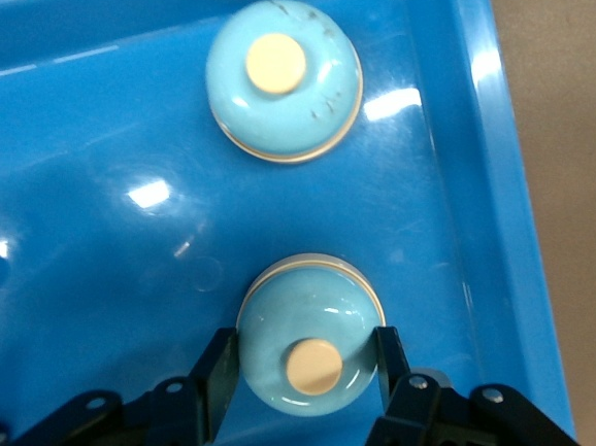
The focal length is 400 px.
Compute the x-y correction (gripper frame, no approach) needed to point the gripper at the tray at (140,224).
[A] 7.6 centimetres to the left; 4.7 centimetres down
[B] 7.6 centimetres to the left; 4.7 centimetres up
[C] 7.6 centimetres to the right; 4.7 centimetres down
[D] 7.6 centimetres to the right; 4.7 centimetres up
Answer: B
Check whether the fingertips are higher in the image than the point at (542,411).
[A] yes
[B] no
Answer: A
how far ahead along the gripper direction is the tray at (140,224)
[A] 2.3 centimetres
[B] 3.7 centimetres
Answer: A
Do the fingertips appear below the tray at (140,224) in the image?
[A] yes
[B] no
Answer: A
